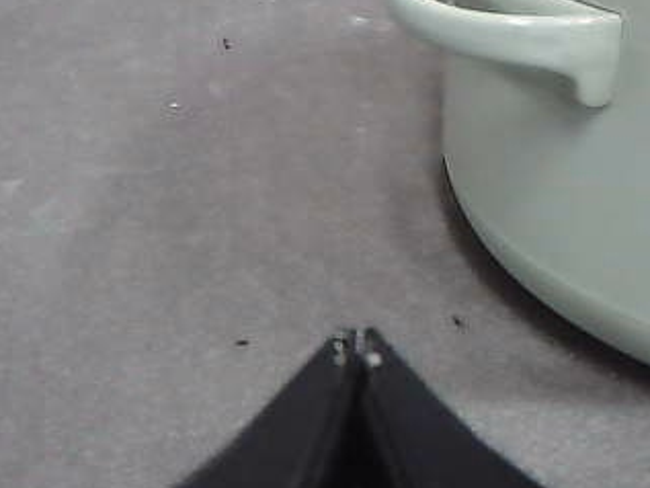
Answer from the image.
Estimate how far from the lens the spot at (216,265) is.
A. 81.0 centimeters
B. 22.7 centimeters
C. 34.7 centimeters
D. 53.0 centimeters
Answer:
C
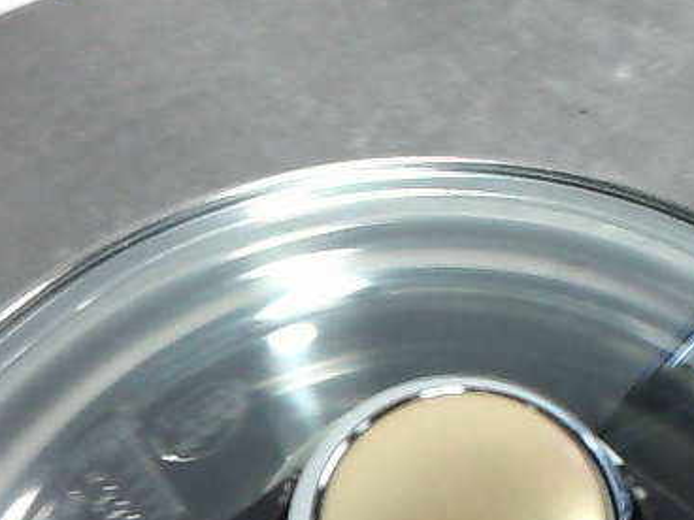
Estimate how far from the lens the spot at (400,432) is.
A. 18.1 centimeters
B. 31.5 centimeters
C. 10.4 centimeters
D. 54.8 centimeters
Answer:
C
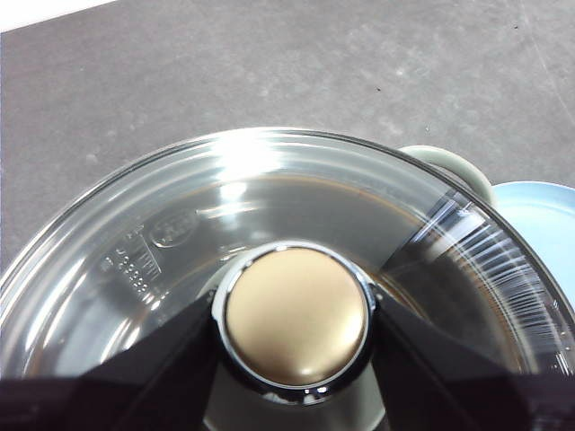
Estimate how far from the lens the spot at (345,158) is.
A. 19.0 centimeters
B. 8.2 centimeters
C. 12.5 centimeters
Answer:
A
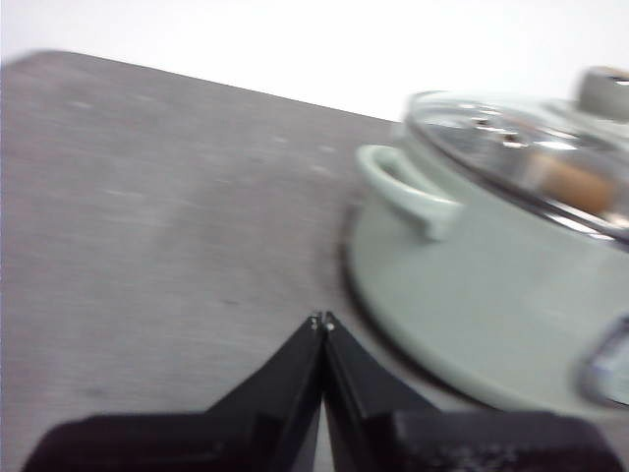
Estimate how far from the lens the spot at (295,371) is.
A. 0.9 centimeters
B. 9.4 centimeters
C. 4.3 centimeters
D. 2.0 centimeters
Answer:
B
